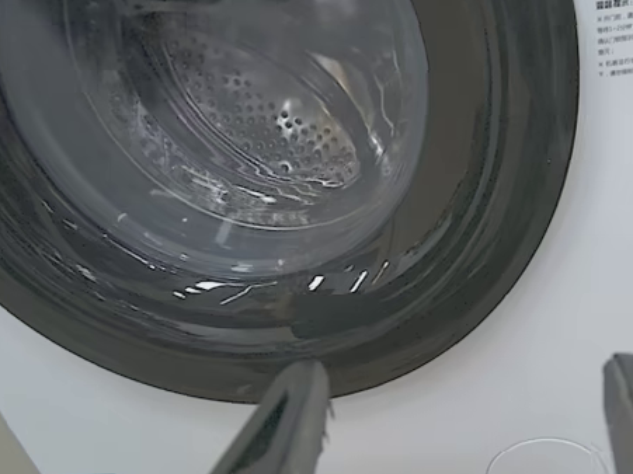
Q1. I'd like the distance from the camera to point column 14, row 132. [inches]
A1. 21.7 in

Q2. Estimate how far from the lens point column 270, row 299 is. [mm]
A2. 542 mm

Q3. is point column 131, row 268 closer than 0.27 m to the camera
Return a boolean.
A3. false

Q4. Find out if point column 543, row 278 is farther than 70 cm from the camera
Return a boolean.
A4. false

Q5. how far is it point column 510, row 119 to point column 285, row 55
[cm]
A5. 16.7 cm

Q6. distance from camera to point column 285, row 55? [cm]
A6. 49.4 cm

